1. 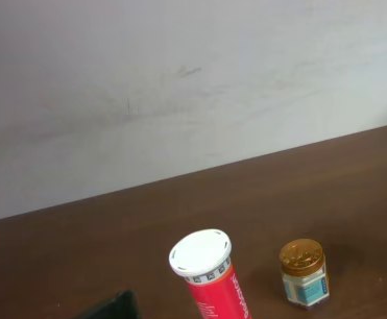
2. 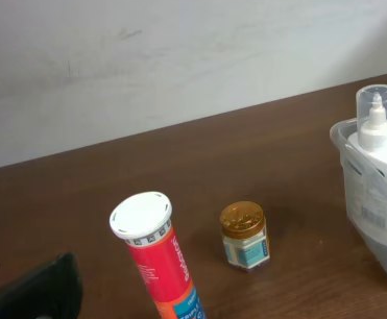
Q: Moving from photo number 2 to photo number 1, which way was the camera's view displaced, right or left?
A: Left
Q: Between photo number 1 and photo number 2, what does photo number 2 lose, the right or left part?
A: Left
